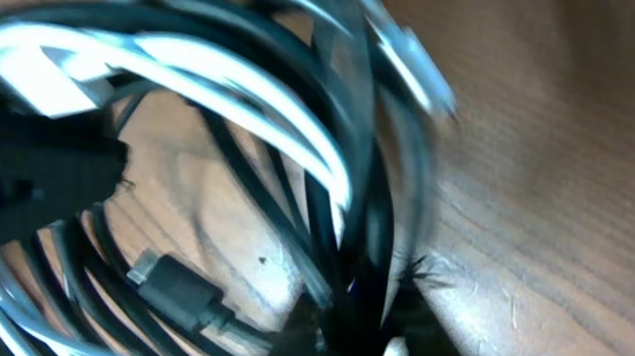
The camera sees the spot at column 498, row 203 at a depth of 0.184 m.
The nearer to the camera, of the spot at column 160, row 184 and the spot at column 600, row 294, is the spot at column 600, row 294.
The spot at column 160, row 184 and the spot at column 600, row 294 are 0.234 m apart.
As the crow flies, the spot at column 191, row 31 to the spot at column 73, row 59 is 0.025 m.
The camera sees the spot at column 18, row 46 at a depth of 0.088 m.
